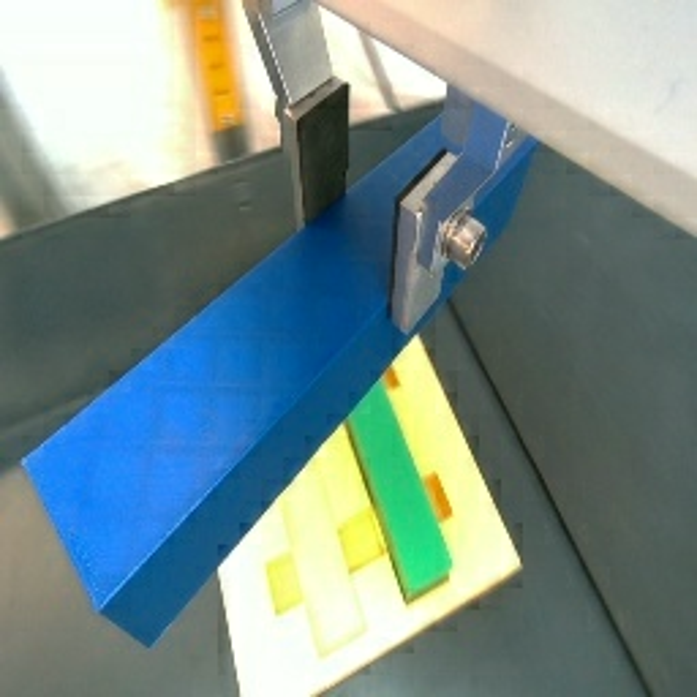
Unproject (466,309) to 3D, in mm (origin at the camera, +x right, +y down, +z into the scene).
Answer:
(149, -35, 501)

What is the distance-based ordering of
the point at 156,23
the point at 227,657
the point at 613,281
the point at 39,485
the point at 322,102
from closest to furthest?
the point at 39,485
the point at 322,102
the point at 227,657
the point at 613,281
the point at 156,23

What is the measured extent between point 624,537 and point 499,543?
118 mm

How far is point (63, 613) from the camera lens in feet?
1.237

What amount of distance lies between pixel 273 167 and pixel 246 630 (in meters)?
0.314

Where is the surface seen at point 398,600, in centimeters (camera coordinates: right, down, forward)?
(4.6, 15.0, 33.4)

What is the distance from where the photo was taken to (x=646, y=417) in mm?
365

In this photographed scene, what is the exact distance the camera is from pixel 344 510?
36.4 cm

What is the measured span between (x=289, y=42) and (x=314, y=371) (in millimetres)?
78

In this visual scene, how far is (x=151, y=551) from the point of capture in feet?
0.342

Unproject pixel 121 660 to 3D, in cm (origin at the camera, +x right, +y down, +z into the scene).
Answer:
(-18.9, 20.2, 36.2)

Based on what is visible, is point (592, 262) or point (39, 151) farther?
point (39, 151)

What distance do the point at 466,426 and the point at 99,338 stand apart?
397mm

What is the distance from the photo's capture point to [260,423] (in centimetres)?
12.4

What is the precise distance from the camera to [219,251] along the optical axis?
453 millimetres

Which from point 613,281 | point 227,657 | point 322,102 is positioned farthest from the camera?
point 613,281

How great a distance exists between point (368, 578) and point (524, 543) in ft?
0.543

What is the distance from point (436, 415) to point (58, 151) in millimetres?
464

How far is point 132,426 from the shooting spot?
0.395 feet

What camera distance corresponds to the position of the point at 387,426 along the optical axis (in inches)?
14.40

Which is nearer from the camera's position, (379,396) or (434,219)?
(434,219)

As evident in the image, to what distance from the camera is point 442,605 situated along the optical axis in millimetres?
332

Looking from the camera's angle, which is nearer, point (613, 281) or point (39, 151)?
point (613, 281)
